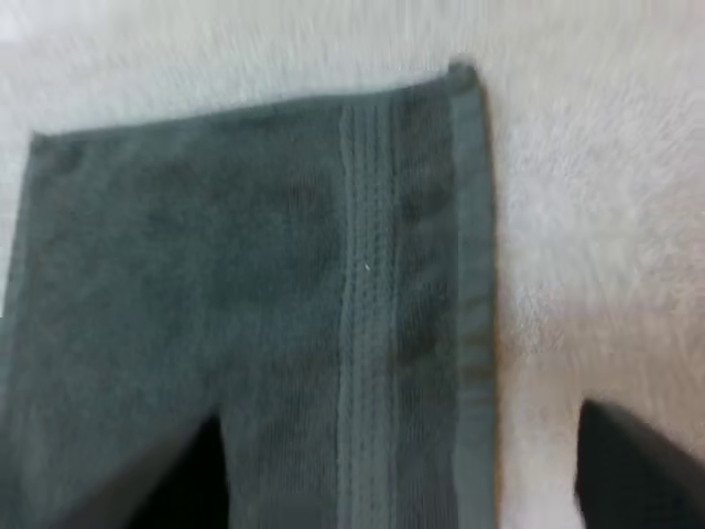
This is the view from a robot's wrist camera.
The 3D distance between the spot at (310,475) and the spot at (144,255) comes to 0.114m.
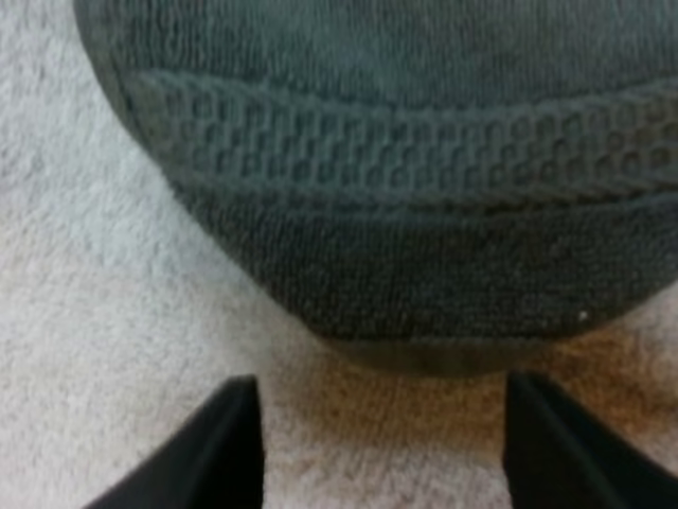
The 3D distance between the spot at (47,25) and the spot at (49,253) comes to 0.067m.
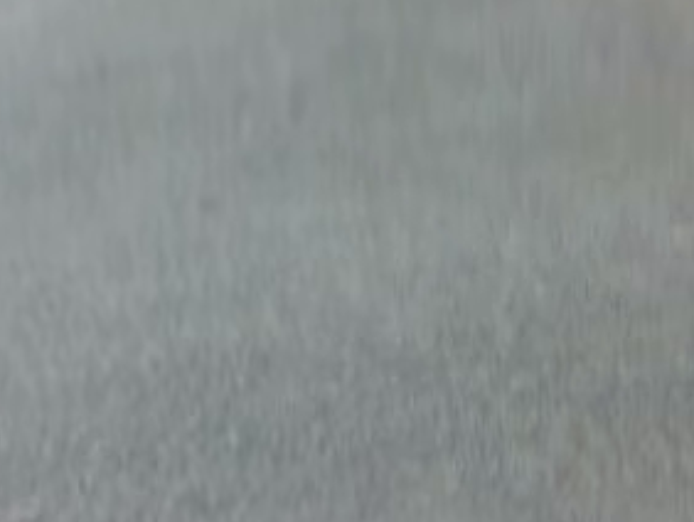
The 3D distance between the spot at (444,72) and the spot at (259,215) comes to 0.074m.
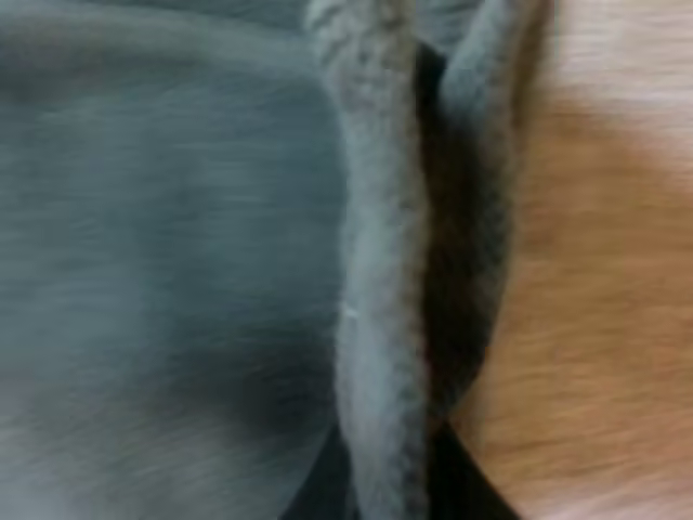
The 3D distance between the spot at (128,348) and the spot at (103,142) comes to 0.046m.
